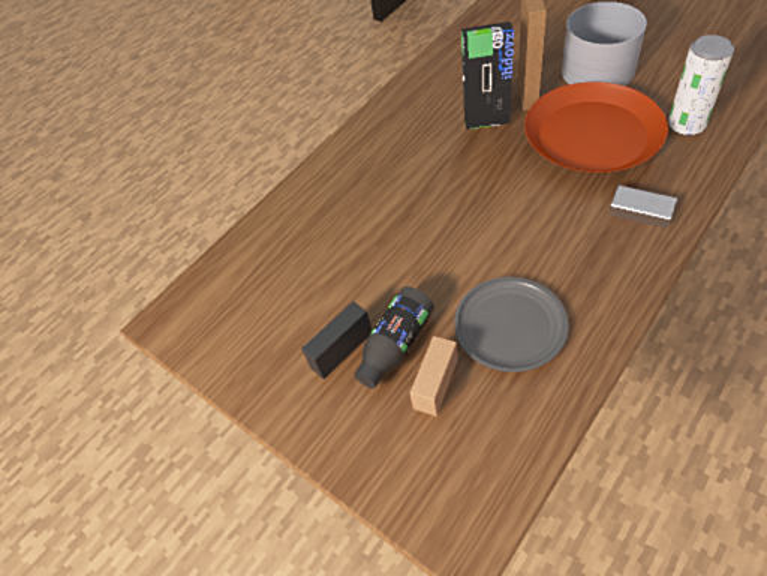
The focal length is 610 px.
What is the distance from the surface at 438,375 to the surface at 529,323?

Around 14.9 cm.

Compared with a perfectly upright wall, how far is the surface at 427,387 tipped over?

Around 89 degrees.

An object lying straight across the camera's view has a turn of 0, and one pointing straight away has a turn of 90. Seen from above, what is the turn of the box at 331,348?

Around 46 degrees.

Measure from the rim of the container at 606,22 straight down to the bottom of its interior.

Around 8.0 cm.

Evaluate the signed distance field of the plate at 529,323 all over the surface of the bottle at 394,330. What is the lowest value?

Around 2.7 cm.

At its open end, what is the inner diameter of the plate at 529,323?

Around 12.8 cm.

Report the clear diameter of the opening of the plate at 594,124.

Around 20.1 cm.

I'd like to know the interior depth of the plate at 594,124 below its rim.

Around 2.0 cm.

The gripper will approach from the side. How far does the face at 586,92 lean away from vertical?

Around 50 degrees.

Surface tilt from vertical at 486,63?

Around 0 degrees.

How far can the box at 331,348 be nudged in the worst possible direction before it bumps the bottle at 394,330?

Around 1.1 cm.

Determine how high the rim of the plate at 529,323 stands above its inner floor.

Around 0.8 cm.

